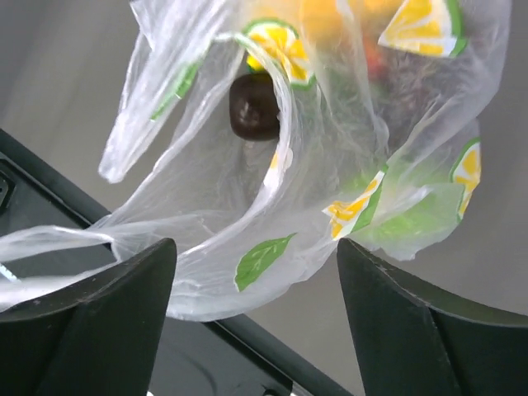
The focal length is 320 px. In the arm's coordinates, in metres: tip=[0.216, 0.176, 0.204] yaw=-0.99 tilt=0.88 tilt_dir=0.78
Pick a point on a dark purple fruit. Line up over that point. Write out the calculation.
Dark purple fruit: pixel (253, 109)
Where the gripper would land: (301, 217)
Offset right in the image ~ -0.037 m
Offset up in the image ~ 0.098 m
Image right, in the arm's axes = (cos(yaw), sin(yaw)) = (cos(-0.99), sin(-0.99)) = (0.549, -0.836)
Image up, in the arm's axes = (-sin(yaw), cos(yaw)) = (0.836, 0.549)
Move = offset right * image right + offset up * image up = -0.037 * (0.549, -0.836) + 0.098 * (0.836, 0.549) = (0.062, 0.085) m
New position = tip + move = (0.216, 0.176) + (0.062, 0.085) = (0.278, 0.261) m
Length of the move = sqrt(0.062**2 + 0.085**2) = 0.105 m
Lined up already (within 0.02 m)? 0.105 >= 0.02, so no
